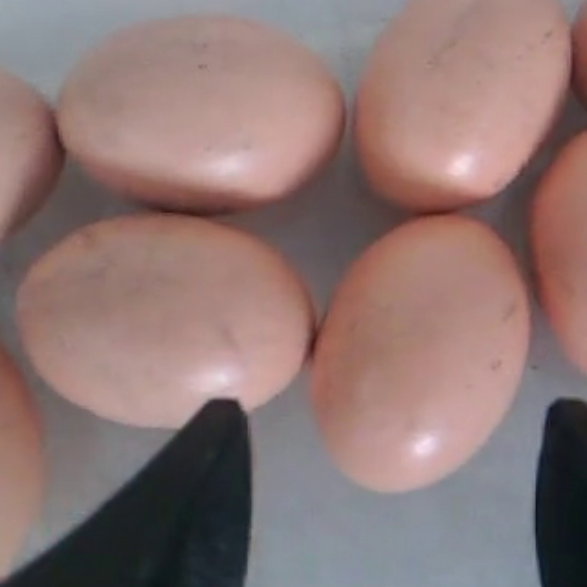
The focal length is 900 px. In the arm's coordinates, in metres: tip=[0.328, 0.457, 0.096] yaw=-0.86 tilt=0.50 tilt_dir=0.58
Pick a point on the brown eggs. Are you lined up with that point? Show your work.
Brown eggs: at (420, 353)
Where the gripper would land: (378, 434)
Gap right in the image ≈ 0.007 m
Gap up in the image ≈ 0.015 m
Image right, in the arm's axes = (cos(yaw), sin(yaw)) = (cos(-0.86), sin(-0.86)) = (0.652, -0.758)
Image up, in the arm's axes = (-sin(yaw), cos(yaw)) = (0.758, 0.652)
Move = gap right * image right + gap up * image up = 0.007 * (0.652, -0.758) + 0.015 * (0.758, 0.652) = (0.016, 0.004) m
Goal = tip + move = (0.328, 0.457) + (0.016, 0.004) = (0.344, 0.461) m
Distance to move = sqrt(0.016^2 + 0.004^2) = 0.016 m
Lined up (within 0.02 m)? 0.016 < 0.02, so yes
